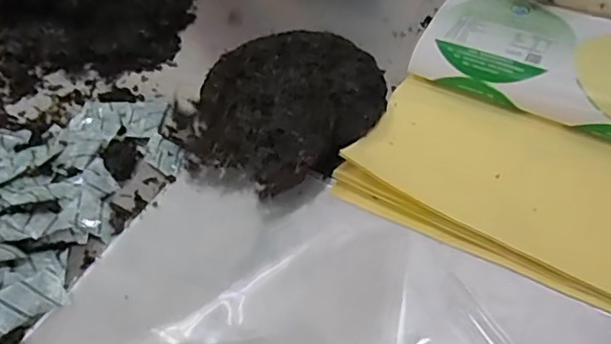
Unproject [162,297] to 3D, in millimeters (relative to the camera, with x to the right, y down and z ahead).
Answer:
(-127, 111, 513)

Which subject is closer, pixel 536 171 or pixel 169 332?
pixel 169 332

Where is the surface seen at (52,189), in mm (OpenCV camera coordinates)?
(-247, 17, 566)

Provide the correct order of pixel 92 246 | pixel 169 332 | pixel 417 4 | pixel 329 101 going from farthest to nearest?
pixel 417 4, pixel 329 101, pixel 92 246, pixel 169 332

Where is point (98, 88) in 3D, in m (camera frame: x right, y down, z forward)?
(-0.245, -0.099, 0.685)

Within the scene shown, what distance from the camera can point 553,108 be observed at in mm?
609

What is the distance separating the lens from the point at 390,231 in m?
0.54

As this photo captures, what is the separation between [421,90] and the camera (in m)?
0.65

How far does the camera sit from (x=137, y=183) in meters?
0.59

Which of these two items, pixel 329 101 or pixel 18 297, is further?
pixel 329 101

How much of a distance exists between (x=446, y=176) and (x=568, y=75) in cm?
17.9

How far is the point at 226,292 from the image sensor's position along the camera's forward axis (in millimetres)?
523

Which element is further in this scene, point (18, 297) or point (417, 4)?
point (417, 4)

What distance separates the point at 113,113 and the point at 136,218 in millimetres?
150

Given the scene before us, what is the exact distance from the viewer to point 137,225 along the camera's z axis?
21.71 inches

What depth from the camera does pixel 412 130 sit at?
620 millimetres

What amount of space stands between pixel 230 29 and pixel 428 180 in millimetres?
361

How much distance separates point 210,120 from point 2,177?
8.13 inches

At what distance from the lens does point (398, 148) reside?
597 millimetres

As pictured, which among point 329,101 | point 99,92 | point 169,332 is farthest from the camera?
point 99,92

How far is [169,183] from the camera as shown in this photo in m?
0.59

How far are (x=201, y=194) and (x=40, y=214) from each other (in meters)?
0.15

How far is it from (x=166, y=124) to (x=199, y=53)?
0.14 metres
